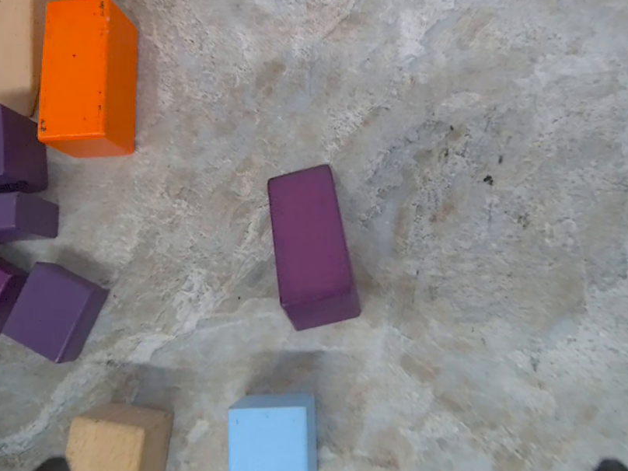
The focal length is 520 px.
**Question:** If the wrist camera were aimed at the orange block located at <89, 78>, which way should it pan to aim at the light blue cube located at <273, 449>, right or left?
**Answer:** right

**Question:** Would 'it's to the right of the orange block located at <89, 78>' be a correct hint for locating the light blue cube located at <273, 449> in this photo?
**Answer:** yes

